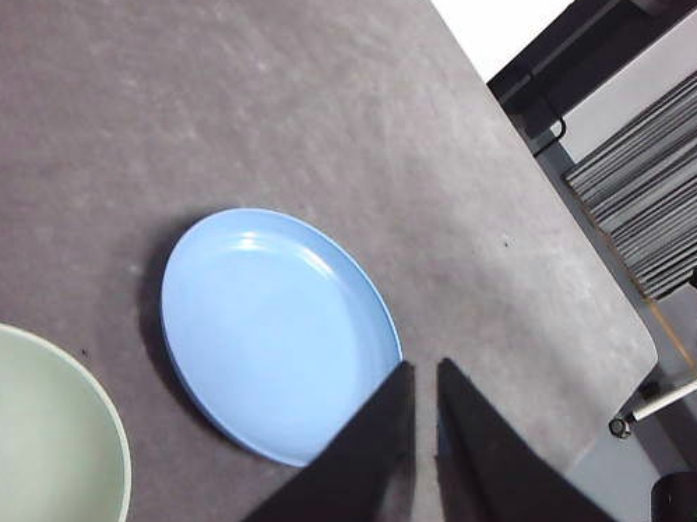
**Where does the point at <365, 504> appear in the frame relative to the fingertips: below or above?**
below

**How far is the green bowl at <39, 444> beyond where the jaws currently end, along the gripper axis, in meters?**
0.149 m

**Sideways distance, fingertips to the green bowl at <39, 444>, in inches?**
7.5 in to the left

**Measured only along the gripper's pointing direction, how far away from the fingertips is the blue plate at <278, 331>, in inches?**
11.8 in

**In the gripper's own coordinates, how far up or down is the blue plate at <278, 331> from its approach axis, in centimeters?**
16.1 cm down

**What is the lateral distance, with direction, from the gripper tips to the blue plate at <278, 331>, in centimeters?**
10.9 cm to the left

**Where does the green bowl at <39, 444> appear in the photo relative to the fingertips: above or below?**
below

